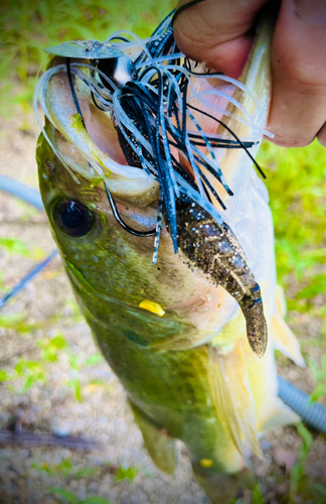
Query: Work out how far the fishing lure @ (165, 146) is from the camera's viewpoint. [millimeters] Answer in JSON.
Result: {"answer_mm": 138}
Query: Please, the length of the fishing lure @ (165, 146), in millimeters? Answer in JSON.
Result: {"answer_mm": 115}
